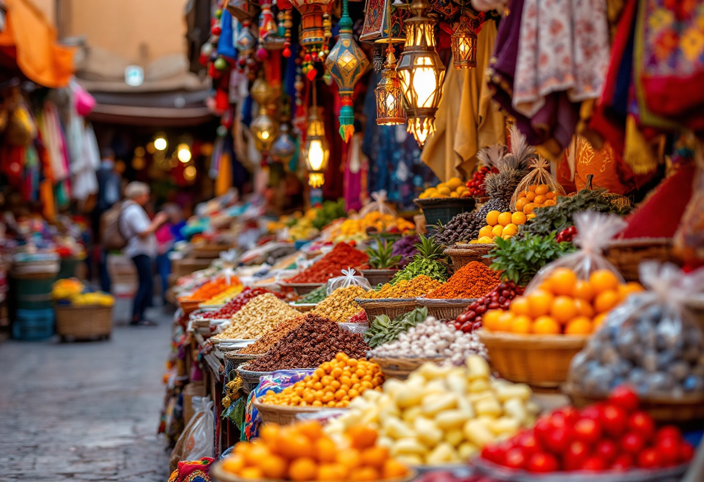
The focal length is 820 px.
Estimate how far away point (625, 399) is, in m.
1.87
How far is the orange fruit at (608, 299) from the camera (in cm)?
222.7
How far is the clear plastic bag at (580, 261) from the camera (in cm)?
241.2
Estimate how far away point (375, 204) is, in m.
6.76
